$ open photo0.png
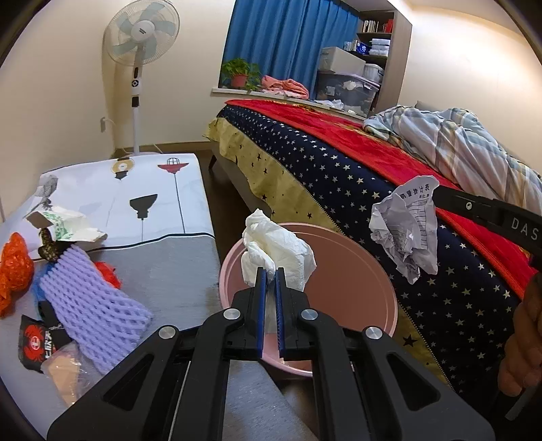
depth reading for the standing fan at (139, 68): 782 millimetres
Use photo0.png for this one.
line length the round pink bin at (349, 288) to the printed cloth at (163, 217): 342 millimetres
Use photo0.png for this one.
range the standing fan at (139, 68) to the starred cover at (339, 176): 1281 millimetres
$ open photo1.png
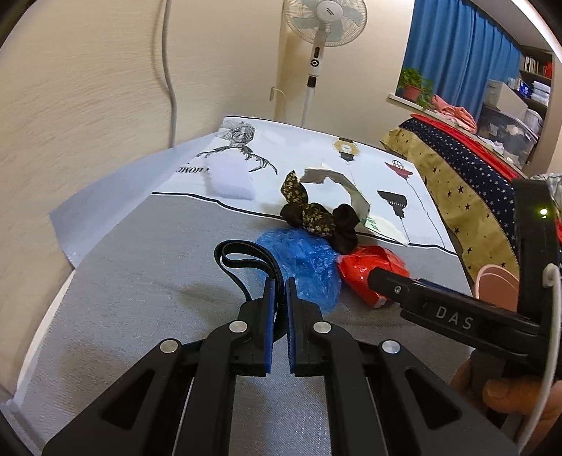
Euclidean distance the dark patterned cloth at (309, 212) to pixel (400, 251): 131 millimetres
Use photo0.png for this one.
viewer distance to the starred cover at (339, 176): 355 millimetres
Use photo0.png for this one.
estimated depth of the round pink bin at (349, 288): 342 millimetres
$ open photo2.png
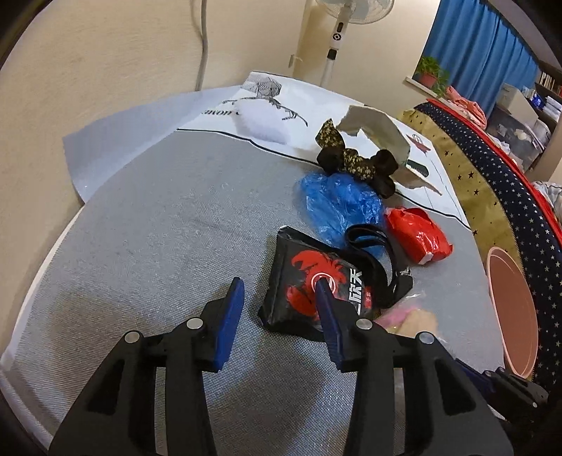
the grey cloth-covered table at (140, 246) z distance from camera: 125 millimetres
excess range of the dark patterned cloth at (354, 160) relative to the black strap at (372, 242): 50 millimetres
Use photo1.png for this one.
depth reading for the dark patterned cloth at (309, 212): 219 millimetres
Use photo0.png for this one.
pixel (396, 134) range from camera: 741 millimetres
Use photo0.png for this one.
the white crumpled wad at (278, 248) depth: 140 millimetres
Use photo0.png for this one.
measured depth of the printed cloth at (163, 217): 307 millimetres
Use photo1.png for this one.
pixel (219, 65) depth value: 395 millimetres
